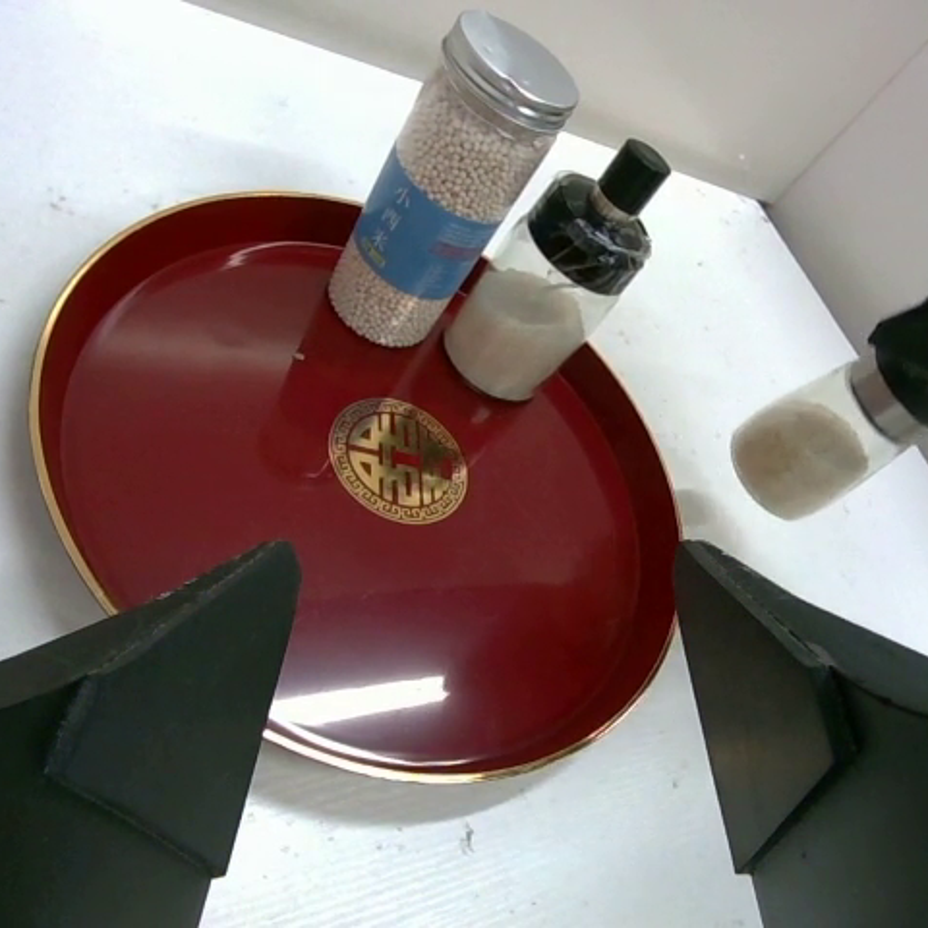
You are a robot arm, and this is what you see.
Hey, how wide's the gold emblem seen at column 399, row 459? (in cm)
approx. 6.9 cm

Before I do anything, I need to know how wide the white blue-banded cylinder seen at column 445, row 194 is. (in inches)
approx. 2.1 in

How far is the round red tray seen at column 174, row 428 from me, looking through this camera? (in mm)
approx. 303 mm

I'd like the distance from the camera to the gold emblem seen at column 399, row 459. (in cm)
approx. 35.5 cm

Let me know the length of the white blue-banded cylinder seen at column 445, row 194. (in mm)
approx. 156 mm

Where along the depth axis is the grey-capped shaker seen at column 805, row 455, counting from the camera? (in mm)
approx. 367 mm

